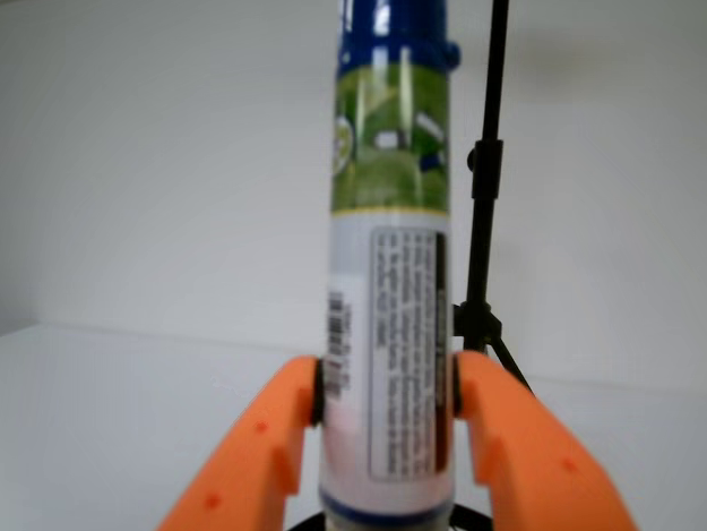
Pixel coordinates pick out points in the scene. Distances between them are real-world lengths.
The straight-line distance between the point at [609, 57] and the point at [615, 157] is 8.4 centimetres.
The nearer to the camera, of the point at [156, 274] and the point at [119, 377], is the point at [119, 377].
The distance from the camera to the point at [114, 306] comes out to 50.8 centimetres.
Depth-wise, the point at [101, 238] exceeds the point at [675, 413] by 18.5 centimetres.
The direct distance between the point at [114, 306] and the point at [101, 238] works out to 8.8 centimetres.
From the lens, the point at [615, 157] is about 33.0 centimetres away.
